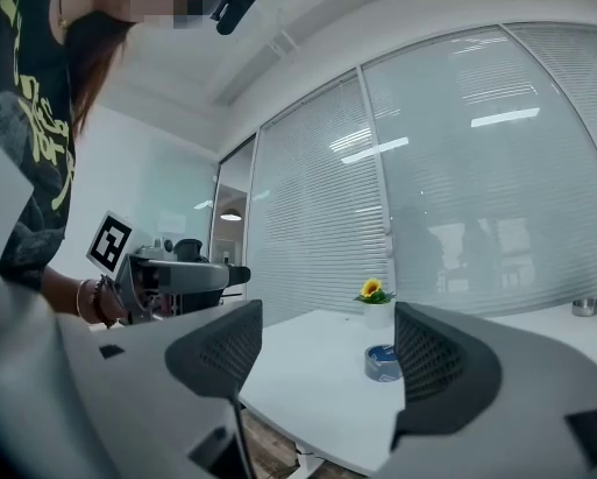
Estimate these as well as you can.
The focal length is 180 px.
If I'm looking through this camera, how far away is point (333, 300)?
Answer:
85.4 centimetres
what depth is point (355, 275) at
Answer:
79.0 centimetres
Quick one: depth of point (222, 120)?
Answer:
228.1 centimetres
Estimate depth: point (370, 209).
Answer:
76.5 centimetres
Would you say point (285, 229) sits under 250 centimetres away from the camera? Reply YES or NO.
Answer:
YES
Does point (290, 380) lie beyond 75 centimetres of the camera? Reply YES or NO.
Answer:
NO
